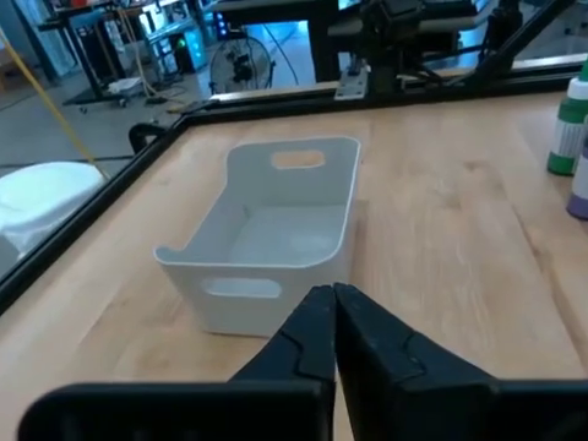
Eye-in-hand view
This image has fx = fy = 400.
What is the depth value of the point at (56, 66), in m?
4.523
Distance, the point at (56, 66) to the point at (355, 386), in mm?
5516
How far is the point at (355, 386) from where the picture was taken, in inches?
3.2
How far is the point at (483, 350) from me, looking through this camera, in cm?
27.4
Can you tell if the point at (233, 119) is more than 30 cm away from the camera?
Yes
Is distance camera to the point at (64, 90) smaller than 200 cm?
No
